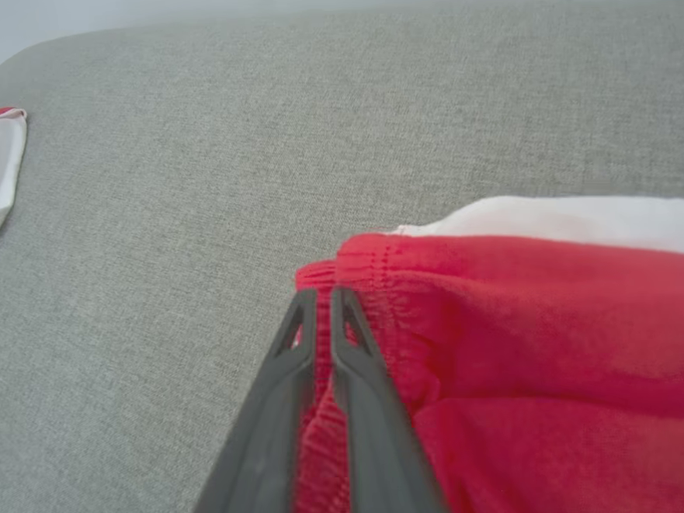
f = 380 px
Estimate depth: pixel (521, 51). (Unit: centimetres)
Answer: Its depth is about 17.5 cm.
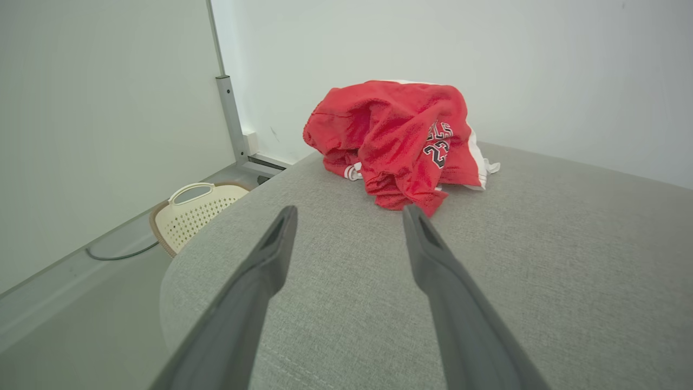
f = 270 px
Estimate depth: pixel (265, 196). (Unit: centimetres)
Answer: Its depth is about 35.0 cm.
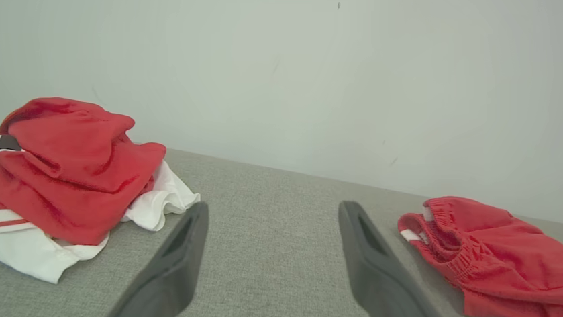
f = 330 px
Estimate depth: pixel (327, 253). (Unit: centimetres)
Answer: Its depth is about 30.0 cm.
